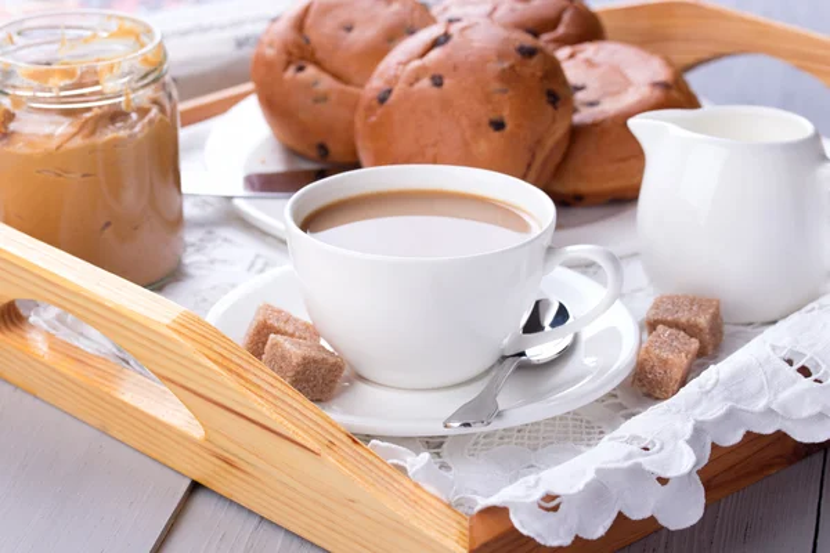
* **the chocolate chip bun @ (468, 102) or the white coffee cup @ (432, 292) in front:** the white coffee cup
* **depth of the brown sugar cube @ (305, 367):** 21 inches
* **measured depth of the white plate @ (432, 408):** 21 inches
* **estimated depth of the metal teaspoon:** 22 inches
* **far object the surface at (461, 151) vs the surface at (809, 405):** the surface at (461, 151)
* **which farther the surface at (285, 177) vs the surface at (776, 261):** the surface at (285, 177)
